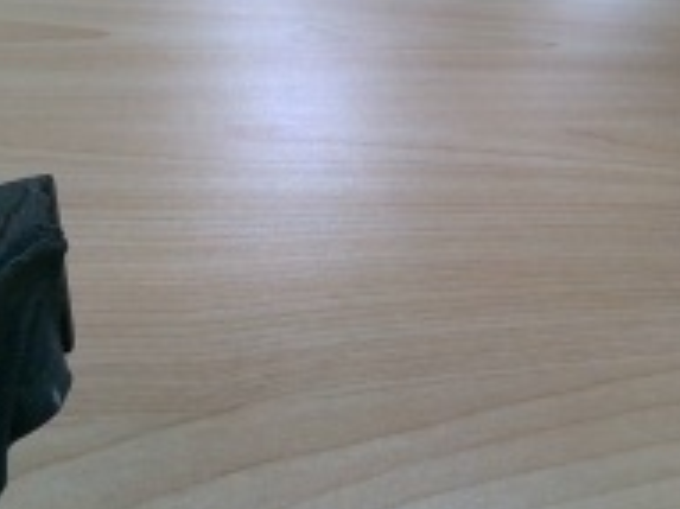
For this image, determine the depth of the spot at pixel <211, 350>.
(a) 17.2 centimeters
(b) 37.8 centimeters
a
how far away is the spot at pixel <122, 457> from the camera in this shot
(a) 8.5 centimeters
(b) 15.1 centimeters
b
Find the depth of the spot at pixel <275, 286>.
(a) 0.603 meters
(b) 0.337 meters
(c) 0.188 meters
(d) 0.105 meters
c
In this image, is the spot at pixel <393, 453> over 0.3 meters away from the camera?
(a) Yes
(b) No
b
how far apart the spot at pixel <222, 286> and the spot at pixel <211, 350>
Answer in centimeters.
1.9 centimeters
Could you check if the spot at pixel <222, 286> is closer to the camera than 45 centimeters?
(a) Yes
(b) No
a
